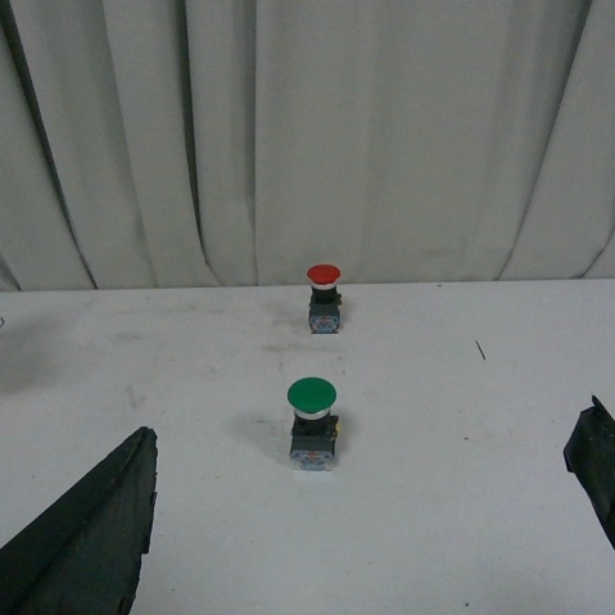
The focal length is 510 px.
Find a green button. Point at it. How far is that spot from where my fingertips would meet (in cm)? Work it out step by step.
Where the fingertips would meet: at (343, 429), depth ≈ 10.0 cm
Green button: at (312, 394), depth ≈ 39.6 cm
Forward = object depth - fingertip depth = 39.6 - 10.0 = 29.6 cm
Right of the fingertips ≈ -0.1 cm
Down from the fingertips ≈ 4.0 cm
Distance = √(forward² + right² + down²) = √(29.6² + (-0.1)² + 4.0²) = 29.9 cm
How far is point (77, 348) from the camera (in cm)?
59.1
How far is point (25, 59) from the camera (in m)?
0.546
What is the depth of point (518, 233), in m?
0.650
